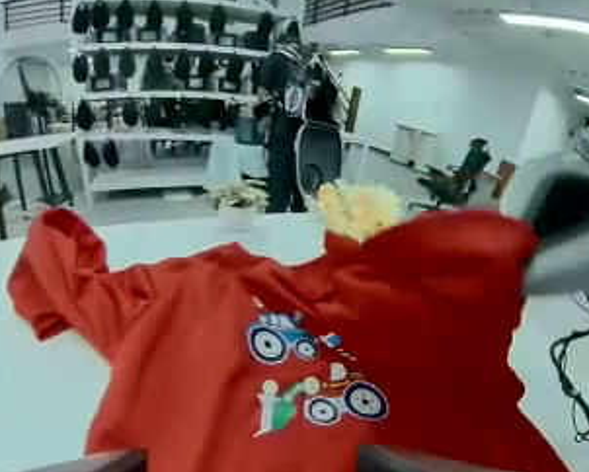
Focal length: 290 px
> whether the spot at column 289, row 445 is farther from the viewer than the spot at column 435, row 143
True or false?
false
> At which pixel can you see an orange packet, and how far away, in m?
I can't find the orange packet in this picture.
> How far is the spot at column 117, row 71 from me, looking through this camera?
roughly 2.24 m
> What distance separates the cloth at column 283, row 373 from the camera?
roughly 0.23 m
